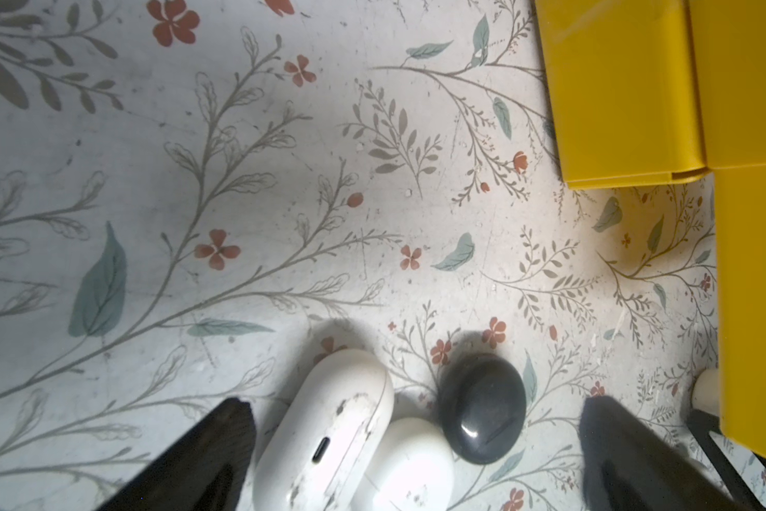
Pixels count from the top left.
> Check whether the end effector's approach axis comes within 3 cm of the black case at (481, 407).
no
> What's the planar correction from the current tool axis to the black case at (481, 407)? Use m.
0.033 m to the right, then 0.064 m down
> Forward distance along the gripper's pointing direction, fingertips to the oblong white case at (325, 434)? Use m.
0.020 m
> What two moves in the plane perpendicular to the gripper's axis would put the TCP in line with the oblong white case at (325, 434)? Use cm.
3.3 cm to the left, then 3.8 cm down
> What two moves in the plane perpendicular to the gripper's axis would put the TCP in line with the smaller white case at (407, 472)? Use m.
0.002 m to the left, then 0.070 m down
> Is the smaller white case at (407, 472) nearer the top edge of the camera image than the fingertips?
no
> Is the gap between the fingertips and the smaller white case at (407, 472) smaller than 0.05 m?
no
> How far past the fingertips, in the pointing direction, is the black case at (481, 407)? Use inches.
1.9 in
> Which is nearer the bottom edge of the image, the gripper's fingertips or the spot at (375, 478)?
the spot at (375, 478)
